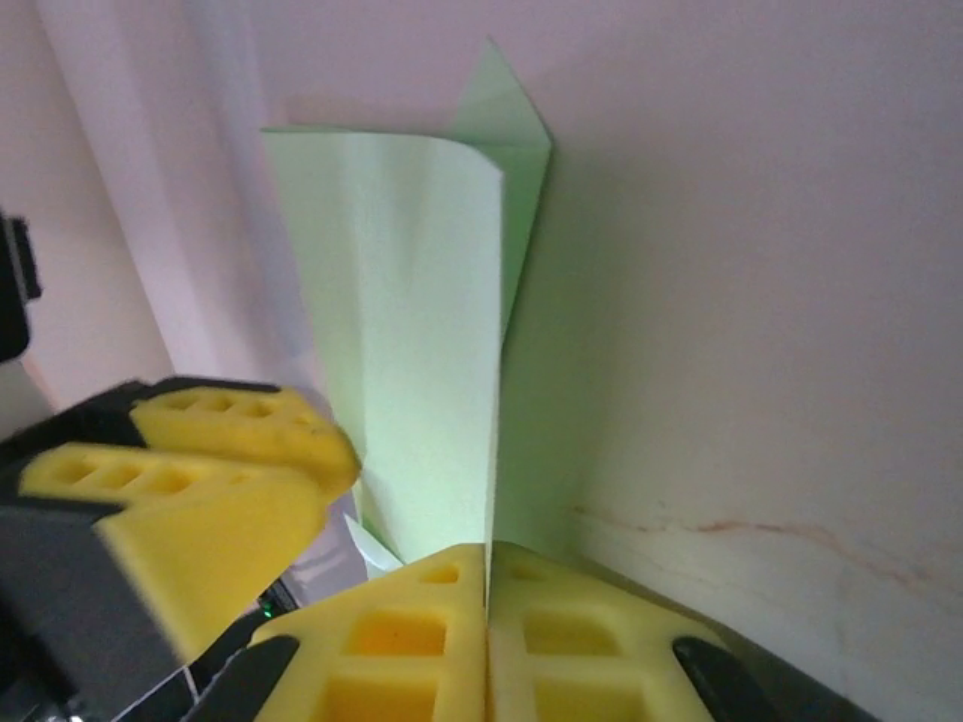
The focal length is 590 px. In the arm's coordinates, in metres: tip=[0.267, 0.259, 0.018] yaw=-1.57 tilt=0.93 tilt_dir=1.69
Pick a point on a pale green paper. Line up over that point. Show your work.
Pale green paper: at (393, 217)
Going straight down, the gripper lands at: (528, 547)
Offset right in the image: about -0.033 m
Offset up in the image: about 0.048 m
Image right, in the arm's axes = (cos(yaw), sin(yaw)) = (cos(-1.57), sin(-1.57)) = (0.001, -1.000)
Image up, in the arm's axes = (-sin(yaw), cos(yaw)) = (1.000, 0.001)
Move = offset right * image right + offset up * image up = -0.033 * (0.001, -1.000) + 0.048 * (1.000, 0.001) = (0.048, 0.033) m
New position = tip + move = (0.267, 0.259) + (0.048, 0.033) = (0.315, 0.292) m
Length of the move = sqrt(0.048^2 + 0.033^2) = 0.058 m
Lined up to begin with (within 0.02 m)? 0.058 >= 0.02, so no
